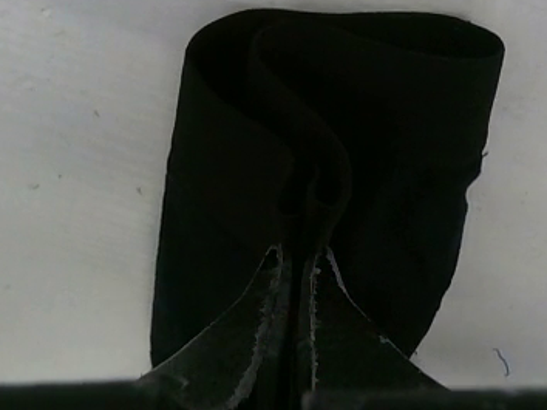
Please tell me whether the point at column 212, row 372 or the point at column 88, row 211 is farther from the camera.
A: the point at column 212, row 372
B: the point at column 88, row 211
B
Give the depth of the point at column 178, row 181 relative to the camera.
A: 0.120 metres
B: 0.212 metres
B
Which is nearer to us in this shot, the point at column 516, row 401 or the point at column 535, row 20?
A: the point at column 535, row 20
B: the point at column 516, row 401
B
